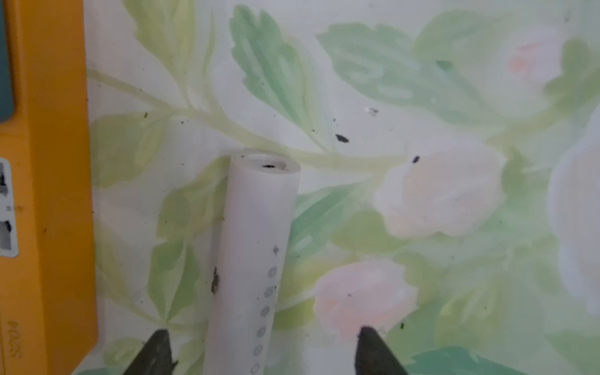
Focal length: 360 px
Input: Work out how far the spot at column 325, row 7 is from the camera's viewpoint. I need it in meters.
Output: 0.119m
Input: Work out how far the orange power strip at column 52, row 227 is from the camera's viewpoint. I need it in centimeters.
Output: 12.5cm
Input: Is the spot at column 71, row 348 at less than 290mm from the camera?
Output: yes
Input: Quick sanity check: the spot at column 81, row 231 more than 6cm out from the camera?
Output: yes
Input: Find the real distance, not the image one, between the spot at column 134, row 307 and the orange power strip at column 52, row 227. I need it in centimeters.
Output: 5.3cm
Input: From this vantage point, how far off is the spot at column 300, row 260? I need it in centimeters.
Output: 14.8cm
